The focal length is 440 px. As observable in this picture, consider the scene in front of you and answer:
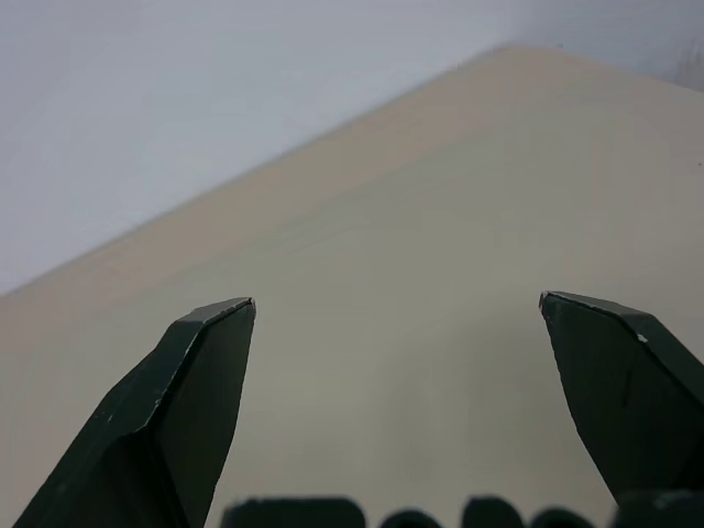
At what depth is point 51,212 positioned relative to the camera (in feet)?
1.755

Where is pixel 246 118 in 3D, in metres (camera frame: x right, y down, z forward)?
(-0.113, -0.165, 0.491)

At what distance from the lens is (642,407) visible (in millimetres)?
69

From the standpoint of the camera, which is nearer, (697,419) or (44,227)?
(697,419)

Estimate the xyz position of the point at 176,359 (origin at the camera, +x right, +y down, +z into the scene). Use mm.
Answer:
(-26, 15, 67)

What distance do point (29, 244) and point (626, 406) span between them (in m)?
0.674

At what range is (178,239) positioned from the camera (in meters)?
0.483

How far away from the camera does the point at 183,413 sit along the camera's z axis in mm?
64

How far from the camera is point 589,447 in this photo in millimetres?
82

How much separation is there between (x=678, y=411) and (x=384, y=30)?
47.2 centimetres

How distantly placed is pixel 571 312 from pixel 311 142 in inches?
18.36

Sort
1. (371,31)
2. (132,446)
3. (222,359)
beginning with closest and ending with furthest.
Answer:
(132,446) < (222,359) < (371,31)

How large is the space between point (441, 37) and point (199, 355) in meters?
0.488

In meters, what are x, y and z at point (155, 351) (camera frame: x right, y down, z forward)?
(-0.031, 0.014, 0.070)

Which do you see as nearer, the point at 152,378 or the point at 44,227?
the point at 152,378

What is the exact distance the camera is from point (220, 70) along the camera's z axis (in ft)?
1.494

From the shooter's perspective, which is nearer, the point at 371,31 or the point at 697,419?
the point at 697,419

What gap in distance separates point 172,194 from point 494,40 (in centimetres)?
41.7

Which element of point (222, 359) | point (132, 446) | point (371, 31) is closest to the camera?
point (132, 446)

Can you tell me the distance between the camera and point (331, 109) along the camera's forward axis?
495mm

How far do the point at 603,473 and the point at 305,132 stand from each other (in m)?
0.482

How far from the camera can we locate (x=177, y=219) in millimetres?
525

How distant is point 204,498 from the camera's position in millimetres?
70
